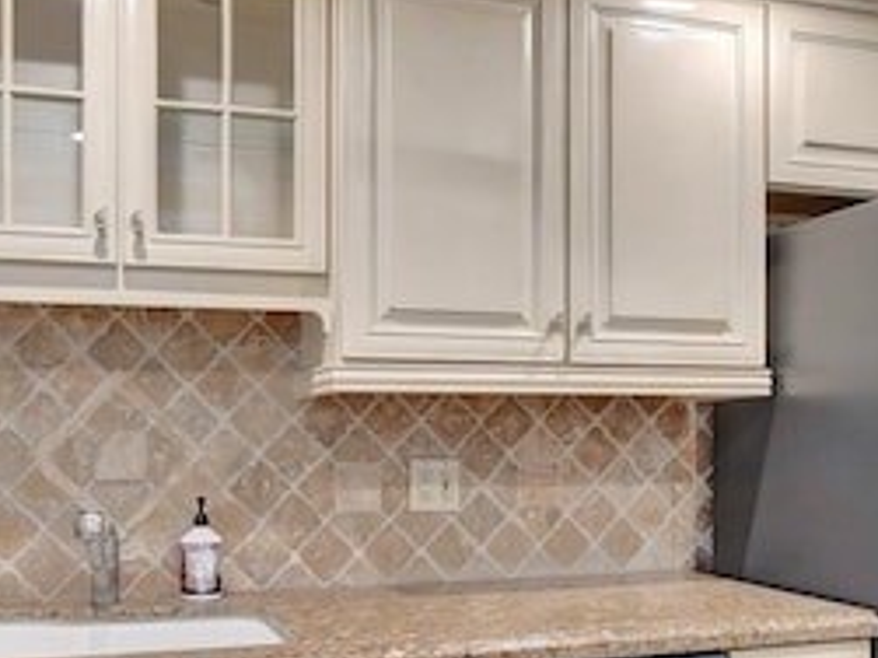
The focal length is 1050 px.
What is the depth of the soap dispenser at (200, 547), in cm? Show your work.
Opposite edges: (200, 495), (200, 599)
Physical size ≈ 20.8 cm
Size in pixels = 599 - 495 = 104 px
Depth = focal length * physical size / size in pixels = 1050 * 20.8 / 104 = 210.0 cm
